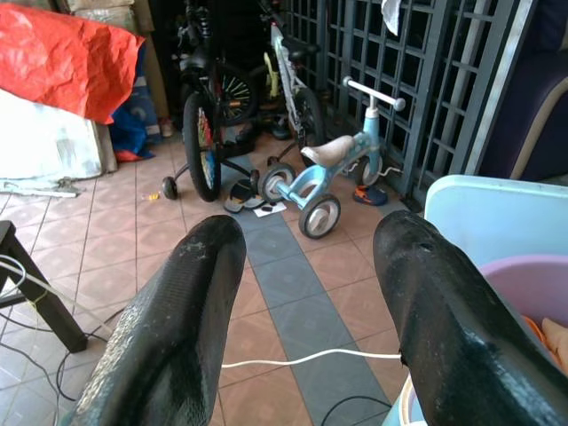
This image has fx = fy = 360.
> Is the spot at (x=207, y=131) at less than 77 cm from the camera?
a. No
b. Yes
a
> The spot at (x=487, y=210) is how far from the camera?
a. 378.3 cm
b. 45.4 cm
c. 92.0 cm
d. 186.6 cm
b
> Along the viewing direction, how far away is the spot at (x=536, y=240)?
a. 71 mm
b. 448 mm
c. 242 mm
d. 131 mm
b
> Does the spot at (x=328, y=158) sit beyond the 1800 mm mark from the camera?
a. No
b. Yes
a
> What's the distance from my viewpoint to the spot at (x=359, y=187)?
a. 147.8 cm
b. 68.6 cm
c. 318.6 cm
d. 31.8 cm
a
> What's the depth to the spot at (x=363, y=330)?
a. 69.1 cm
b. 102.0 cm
b
